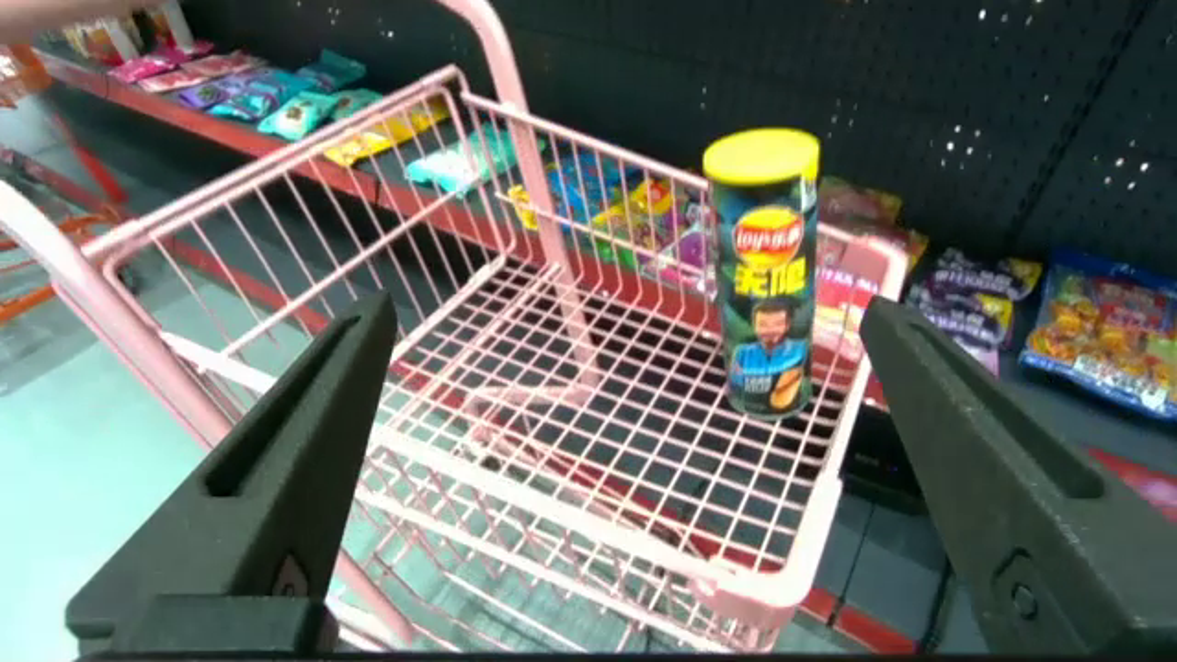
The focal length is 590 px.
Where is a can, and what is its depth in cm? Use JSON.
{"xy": [764, 276], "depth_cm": 38.0}
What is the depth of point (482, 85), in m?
1.065
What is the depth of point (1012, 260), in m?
0.732
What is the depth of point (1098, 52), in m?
0.609
